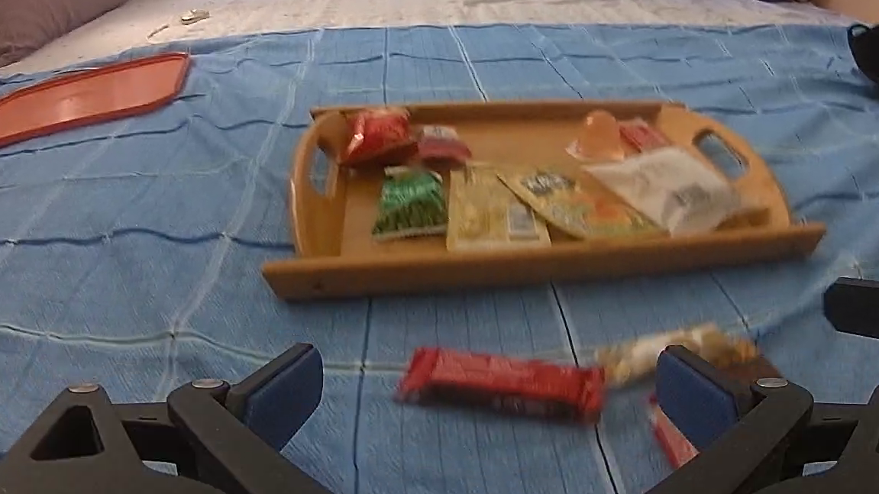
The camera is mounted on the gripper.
how wide the small red packet seen at (502, 384) is?
2.6 cm.
Estimate how far the wooden tray seen at (341, 270) lies from the small red packet seen at (502, 384) in the physical scene.
11.8 cm.
Which is further off, the orange tray seen at (134, 88) or the wooden tray seen at (341, 270)?
The orange tray.
How far does the small red packet seen at (502, 384) extend at its longest?
9.6 cm.
